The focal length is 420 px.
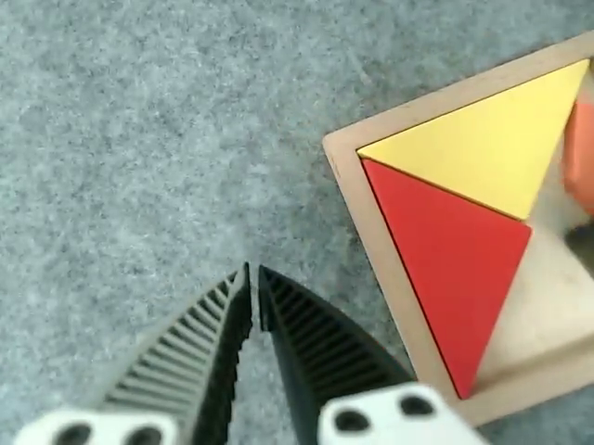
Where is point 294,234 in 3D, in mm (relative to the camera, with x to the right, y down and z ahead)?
(0, 4, 168)

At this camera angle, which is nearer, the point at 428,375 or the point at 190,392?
the point at 190,392

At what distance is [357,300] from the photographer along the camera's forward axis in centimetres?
16.4

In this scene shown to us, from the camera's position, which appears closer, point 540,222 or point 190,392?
point 190,392

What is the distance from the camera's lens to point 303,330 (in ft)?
0.333

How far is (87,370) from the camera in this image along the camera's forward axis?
0.549 ft

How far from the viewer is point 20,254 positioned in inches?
6.83

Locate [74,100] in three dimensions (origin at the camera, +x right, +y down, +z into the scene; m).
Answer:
(-0.094, -0.053, 0.180)

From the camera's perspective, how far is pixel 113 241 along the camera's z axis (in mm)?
172

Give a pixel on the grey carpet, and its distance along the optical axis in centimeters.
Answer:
(140, 138), 17.7 centimeters

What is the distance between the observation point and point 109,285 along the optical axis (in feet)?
0.559

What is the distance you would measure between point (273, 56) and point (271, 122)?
0.096ft

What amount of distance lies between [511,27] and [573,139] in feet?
0.174

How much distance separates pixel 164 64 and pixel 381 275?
127mm

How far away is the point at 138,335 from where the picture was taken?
0.168m

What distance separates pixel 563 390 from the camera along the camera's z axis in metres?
0.151

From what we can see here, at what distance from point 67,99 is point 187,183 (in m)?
0.065

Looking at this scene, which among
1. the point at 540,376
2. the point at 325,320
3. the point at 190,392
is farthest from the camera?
the point at 540,376
